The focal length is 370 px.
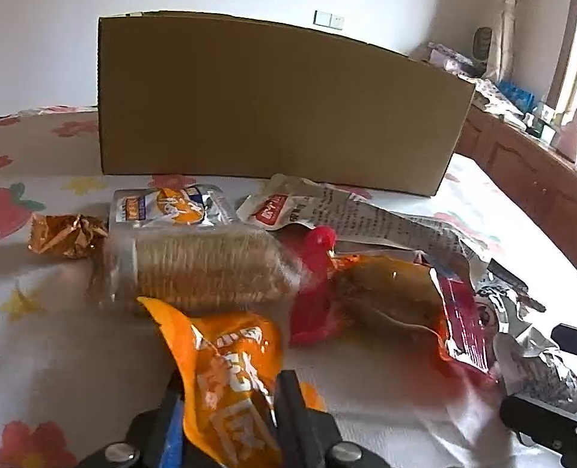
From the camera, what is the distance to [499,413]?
146 mm

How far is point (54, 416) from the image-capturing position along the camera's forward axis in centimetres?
10.2

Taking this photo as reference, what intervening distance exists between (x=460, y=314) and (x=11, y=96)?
2228 mm

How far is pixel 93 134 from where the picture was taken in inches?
12.66

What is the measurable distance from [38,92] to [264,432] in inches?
84.55

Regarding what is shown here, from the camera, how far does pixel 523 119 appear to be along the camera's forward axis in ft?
4.873

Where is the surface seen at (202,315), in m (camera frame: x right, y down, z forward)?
(-0.035, 0.034, 0.148)

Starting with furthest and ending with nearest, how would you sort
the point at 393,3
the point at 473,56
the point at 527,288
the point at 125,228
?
the point at 473,56 → the point at 393,3 → the point at 527,288 → the point at 125,228

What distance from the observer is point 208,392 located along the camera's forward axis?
0.108 m

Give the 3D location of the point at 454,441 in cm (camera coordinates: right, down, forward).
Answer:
(7.6, 8.6, 13.1)

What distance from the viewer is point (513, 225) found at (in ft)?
1.174

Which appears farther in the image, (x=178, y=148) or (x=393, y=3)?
(x=393, y=3)

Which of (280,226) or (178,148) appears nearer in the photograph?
(280,226)

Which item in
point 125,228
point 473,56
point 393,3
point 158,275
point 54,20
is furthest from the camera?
point 473,56

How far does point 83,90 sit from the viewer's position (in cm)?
165.7

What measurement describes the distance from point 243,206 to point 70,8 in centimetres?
190.9

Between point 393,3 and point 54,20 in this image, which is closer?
point 54,20

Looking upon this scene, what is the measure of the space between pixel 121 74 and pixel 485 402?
0.288 meters

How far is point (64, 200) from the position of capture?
8.53 inches

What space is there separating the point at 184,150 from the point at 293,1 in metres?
1.842

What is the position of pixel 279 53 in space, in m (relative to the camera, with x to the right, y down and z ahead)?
(-0.003, -0.124, 0.231)

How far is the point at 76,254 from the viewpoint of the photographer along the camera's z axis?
0.173m

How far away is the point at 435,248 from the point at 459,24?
2.379 m
